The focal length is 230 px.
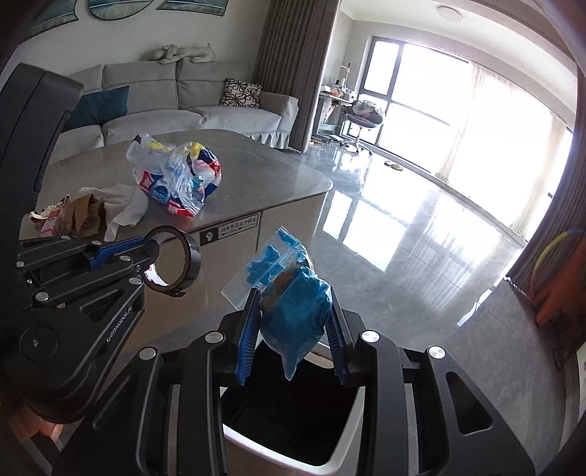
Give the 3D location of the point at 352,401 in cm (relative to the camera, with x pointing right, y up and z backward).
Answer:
(9.6, -25.9, -28.5)

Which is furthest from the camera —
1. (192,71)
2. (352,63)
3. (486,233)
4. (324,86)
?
(352,63)

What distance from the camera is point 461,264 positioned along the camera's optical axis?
1.219m

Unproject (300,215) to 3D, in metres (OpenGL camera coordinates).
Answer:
(0.017, 0.056, -0.504)

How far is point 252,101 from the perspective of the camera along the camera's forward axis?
6.232 ft

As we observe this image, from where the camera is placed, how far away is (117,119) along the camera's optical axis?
107.6 cm

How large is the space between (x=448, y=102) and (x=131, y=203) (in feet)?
13.114

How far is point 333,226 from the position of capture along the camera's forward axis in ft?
4.049

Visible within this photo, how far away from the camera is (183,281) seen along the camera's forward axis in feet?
0.461

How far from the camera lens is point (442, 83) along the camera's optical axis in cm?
228.4

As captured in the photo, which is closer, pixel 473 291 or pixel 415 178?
pixel 473 291

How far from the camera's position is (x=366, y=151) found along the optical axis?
330.3 centimetres

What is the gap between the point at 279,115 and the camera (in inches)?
72.98

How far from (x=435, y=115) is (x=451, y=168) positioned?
0.894 metres

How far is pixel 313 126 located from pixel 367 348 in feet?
11.429

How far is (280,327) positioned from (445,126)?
12.894 feet

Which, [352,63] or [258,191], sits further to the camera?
[352,63]
